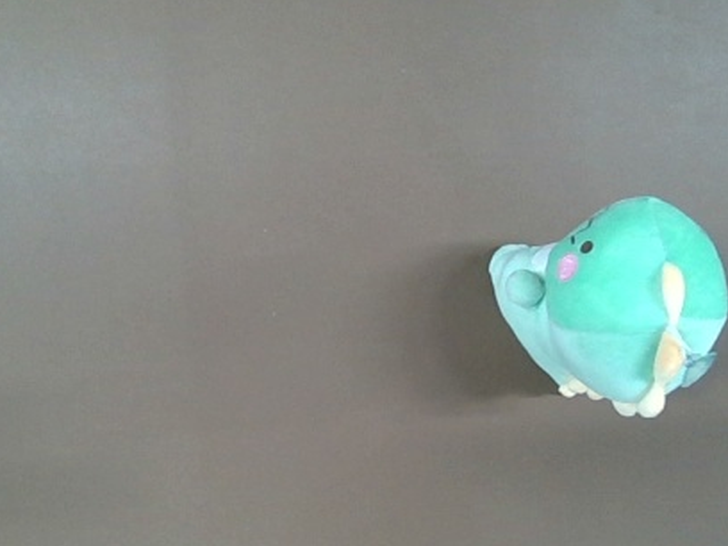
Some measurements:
What distance is the surface at [459, 186] from the camera at?

around 0.571 m

What distance is the surface at [427, 27] from the camera at?

around 0.558 m

Can you estimate how far the surface at [459, 186] is from the surface at [8, 434]?

around 0.439 m

What depth would a depth sensor at the camera report for the surface at [348, 286]?

around 0.574 m

Depth of the surface at [107, 284] from the viewer?

around 0.565 m

Estimate, in the real 3D scene, the distance from the surface at [348, 286] to the surface at [107, 284].

around 0.201 m

distance camera the surface at [718, 370]

around 0.596 m

